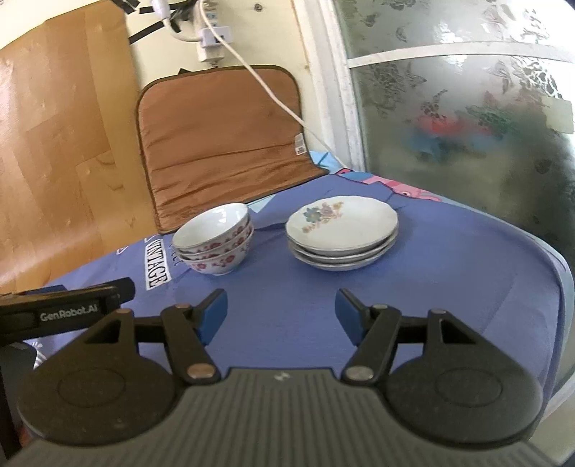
camera-to-point at <61, 150> distance ... 38 cm
the point at <449, 272> depth from viewpoint ... 21 cm
lens-to-point at <393, 51> distance ... 41 cm
farther item, the point at <407, 265> vs the point at <149, 245> ... the point at <149, 245>
the point at <225, 354> depth (from camera) ... 18 cm
depth at the point at <267, 242> ... 32 cm
